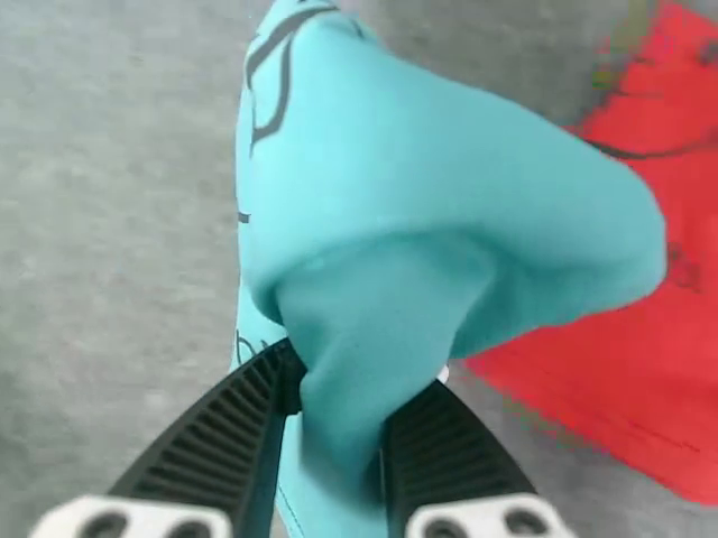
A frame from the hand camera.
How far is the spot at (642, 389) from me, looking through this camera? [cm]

roughly 21.8 cm

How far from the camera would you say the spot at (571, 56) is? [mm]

roughly 259 mm

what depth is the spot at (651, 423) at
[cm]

roughly 21.5 cm

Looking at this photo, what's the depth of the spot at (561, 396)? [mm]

roughly 225 mm

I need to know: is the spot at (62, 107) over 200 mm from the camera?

yep

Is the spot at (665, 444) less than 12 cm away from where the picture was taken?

nope

